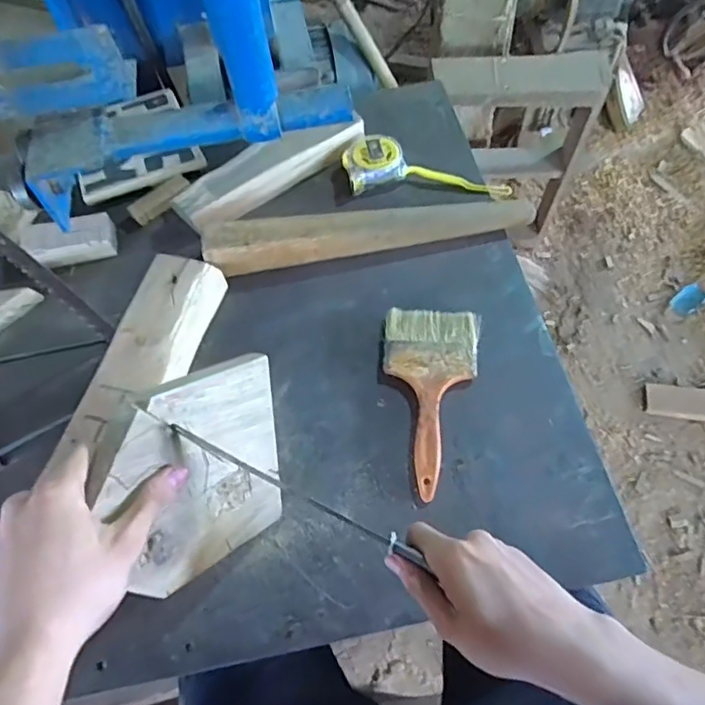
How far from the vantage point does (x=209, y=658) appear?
1.423 feet

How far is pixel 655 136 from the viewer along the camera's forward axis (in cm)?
170.6

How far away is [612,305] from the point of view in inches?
58.72

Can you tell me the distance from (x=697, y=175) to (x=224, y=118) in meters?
1.720

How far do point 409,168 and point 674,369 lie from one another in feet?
3.595

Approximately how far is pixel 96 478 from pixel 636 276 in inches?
60.80

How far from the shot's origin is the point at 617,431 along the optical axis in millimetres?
1294

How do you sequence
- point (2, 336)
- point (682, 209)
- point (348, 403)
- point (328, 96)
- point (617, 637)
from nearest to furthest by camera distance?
point (617, 637)
point (328, 96)
point (348, 403)
point (2, 336)
point (682, 209)

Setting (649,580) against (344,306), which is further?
(649,580)

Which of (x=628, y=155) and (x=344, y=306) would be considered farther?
(x=628, y=155)

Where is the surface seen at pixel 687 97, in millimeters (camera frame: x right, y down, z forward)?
(1053, -802, 1717)

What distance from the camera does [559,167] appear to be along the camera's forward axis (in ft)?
4.284

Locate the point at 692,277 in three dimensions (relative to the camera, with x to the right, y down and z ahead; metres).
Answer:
(0.953, -0.211, 1.532)

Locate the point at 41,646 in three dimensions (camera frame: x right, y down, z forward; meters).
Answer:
(-0.160, 0.151, 0.281)

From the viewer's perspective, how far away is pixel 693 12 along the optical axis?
1630 mm

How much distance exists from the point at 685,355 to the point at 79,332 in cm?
141.7

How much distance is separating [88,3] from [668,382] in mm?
1450

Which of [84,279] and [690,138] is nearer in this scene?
[84,279]

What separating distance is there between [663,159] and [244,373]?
173.5cm

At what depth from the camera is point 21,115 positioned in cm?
37.3

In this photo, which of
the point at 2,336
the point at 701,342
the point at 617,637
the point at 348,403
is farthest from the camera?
the point at 701,342

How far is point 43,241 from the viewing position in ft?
1.948

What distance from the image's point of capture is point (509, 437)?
507mm
